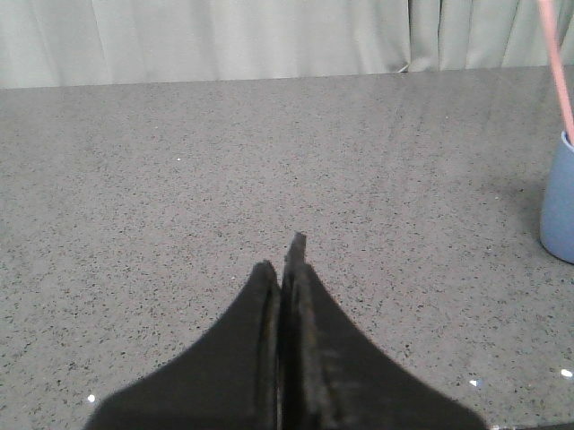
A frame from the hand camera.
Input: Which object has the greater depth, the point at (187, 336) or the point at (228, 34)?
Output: point at (228, 34)
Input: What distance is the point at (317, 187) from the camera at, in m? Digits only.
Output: 0.49
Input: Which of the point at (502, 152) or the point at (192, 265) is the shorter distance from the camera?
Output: point at (192, 265)
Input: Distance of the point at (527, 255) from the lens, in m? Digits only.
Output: 0.40
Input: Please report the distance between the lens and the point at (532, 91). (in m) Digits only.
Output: 0.72
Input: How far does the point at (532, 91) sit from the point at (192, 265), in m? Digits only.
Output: 0.62
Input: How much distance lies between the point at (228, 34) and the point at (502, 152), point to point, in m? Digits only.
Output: 0.47
